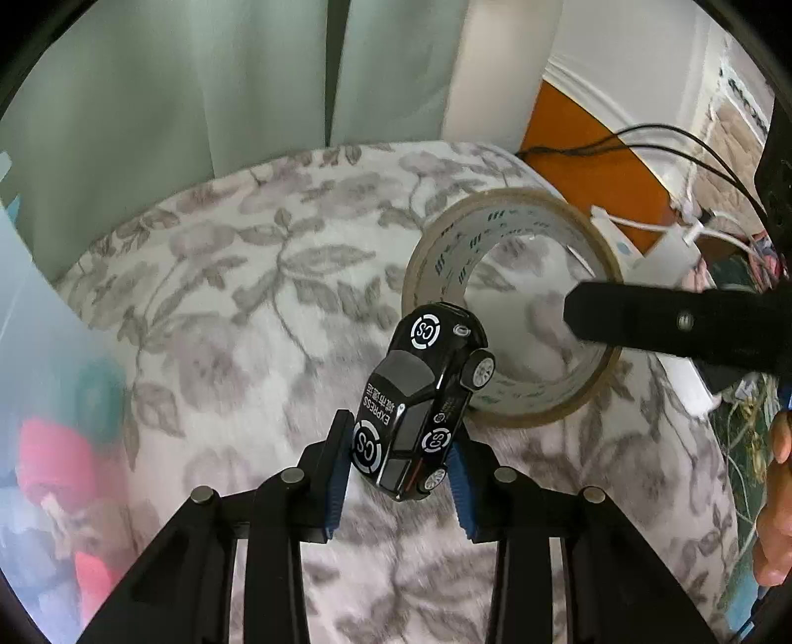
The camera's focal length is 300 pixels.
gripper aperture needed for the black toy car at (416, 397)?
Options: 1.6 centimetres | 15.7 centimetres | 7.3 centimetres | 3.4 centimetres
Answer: 3.4 centimetres
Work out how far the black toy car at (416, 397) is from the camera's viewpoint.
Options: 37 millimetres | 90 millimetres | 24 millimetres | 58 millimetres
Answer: 90 millimetres
